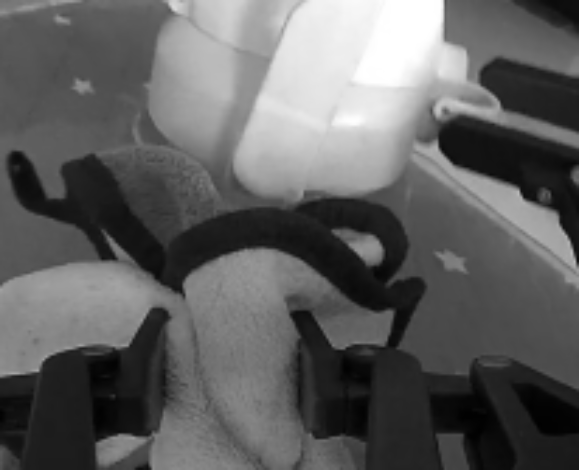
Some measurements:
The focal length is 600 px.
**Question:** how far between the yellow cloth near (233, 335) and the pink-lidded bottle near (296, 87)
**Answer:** Approximately 66 mm

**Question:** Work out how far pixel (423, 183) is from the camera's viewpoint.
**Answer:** Approximately 470 mm

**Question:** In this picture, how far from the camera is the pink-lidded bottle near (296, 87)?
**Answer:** Approximately 145 mm

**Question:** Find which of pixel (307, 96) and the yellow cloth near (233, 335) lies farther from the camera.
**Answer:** Pixel (307, 96)

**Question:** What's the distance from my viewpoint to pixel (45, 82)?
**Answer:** Approximately 418 mm

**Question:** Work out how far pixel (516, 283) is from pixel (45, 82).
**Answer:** Approximately 382 mm

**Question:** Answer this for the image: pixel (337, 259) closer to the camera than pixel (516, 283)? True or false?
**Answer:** True

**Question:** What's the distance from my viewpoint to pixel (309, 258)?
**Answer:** Approximately 126 mm

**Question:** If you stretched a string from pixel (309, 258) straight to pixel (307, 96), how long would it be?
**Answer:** Approximately 45 mm

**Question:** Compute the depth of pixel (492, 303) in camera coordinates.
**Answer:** Approximately 383 mm

